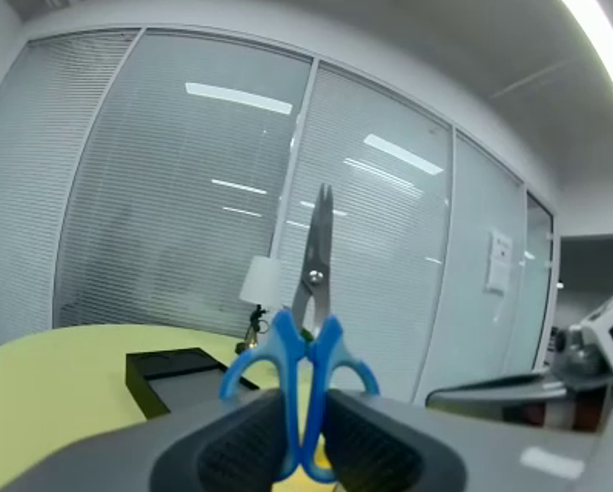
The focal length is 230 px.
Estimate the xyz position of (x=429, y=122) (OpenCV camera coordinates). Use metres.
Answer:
(0.889, -0.916, 1.515)

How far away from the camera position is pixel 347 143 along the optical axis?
129.4cm

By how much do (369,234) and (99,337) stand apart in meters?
1.32

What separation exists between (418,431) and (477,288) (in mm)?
1947

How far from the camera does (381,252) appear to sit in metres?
1.30

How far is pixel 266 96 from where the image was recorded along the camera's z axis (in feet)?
3.88

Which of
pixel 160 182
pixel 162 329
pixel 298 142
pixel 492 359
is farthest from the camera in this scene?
pixel 492 359

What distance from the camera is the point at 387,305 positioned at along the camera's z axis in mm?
1287

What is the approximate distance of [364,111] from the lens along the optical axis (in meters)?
1.35

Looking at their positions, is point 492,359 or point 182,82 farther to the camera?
point 492,359

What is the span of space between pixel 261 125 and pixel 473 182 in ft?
5.22

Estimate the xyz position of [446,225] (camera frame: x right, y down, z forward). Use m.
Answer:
(0.952, -0.158, 1.468)

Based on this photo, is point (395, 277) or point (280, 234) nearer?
point (280, 234)

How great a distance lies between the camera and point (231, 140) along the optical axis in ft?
3.65

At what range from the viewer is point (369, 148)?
4.378 ft

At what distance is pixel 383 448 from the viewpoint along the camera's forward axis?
0.192ft

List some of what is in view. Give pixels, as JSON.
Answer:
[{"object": "handles", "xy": [300, 389]}]

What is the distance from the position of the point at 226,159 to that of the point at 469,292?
1809mm
